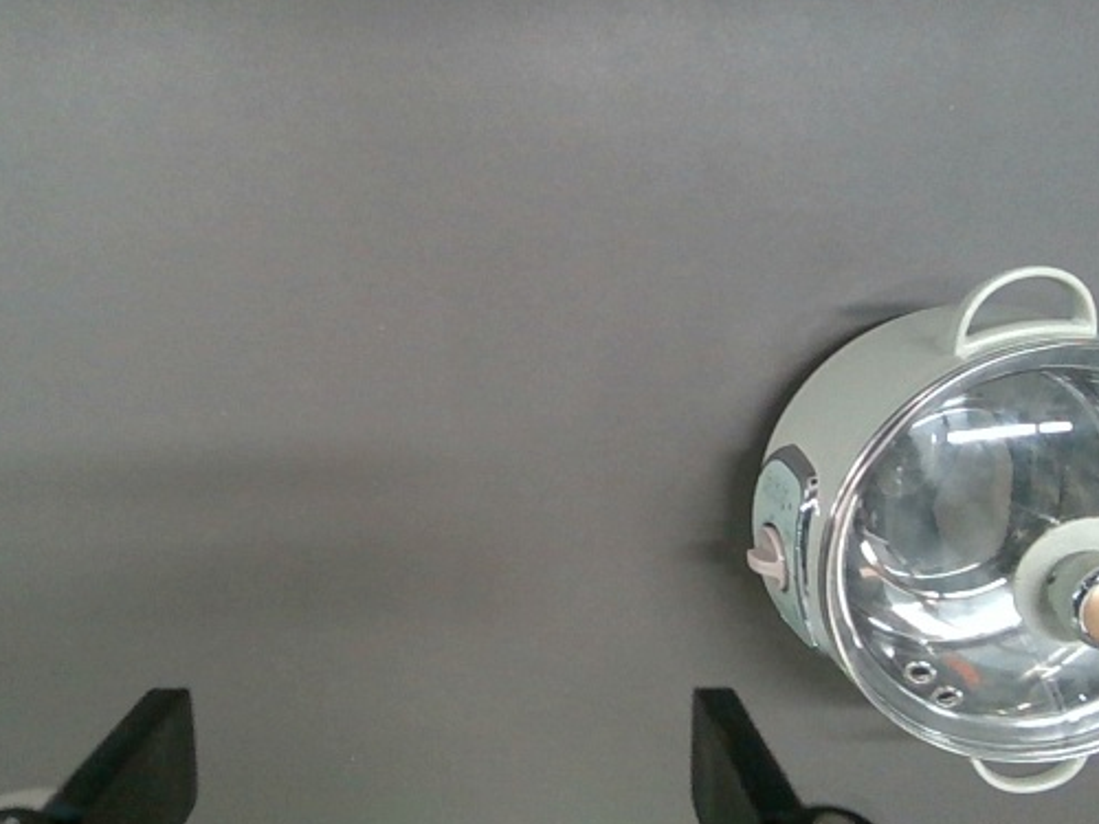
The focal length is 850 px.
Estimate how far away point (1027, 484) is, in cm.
52.2
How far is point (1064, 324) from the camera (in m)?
0.44
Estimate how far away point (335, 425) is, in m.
0.57
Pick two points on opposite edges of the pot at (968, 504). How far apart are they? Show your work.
Real size ≈ 25.1 cm
Edges: (963, 302), (963, 754)
Size in pixels = 754 - 302 = 452 px
